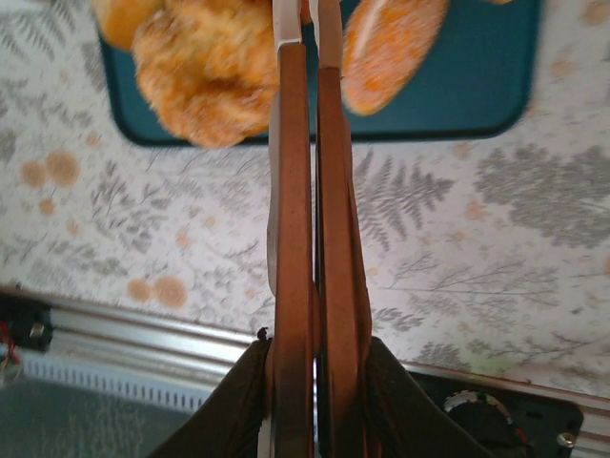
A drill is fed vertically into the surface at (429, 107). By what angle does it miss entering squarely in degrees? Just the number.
3
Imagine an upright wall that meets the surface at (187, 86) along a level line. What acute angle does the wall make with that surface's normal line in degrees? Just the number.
41
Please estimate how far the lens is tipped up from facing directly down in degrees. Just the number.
18
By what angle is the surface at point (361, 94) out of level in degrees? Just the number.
41
